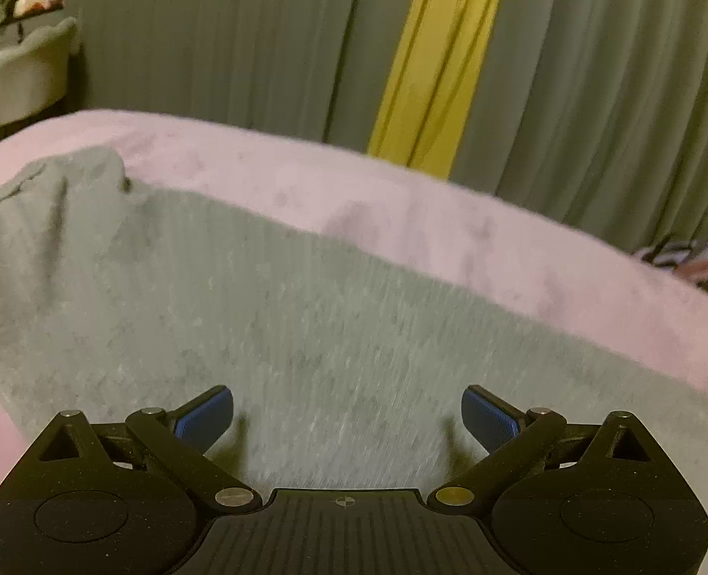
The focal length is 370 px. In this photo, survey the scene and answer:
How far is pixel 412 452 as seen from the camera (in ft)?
0.548

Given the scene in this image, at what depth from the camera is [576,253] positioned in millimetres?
425

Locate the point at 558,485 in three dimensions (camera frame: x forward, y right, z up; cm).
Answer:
(5.8, 4.0, -3.9)

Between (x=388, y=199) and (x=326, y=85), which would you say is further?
(x=326, y=85)

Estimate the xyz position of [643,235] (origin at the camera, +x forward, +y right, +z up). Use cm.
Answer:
(107.3, 107.0, 20.5)

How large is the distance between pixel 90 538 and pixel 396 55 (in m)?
1.179

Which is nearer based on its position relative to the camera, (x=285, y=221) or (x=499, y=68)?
(x=285, y=221)

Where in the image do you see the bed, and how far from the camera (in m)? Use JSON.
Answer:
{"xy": [443, 218], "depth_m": 0.410}

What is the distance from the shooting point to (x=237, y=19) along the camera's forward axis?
0.946 m

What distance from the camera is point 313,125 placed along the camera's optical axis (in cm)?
114.5

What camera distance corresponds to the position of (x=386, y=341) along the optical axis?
0.212 meters

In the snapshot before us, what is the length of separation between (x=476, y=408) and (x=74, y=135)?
24.95 inches

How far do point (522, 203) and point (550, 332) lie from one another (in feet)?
3.453

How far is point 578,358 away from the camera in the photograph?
223 millimetres

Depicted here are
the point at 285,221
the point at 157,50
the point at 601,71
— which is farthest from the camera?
the point at 157,50

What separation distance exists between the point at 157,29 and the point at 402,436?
4.876 feet

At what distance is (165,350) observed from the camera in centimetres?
20.1

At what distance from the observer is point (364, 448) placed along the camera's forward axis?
169mm
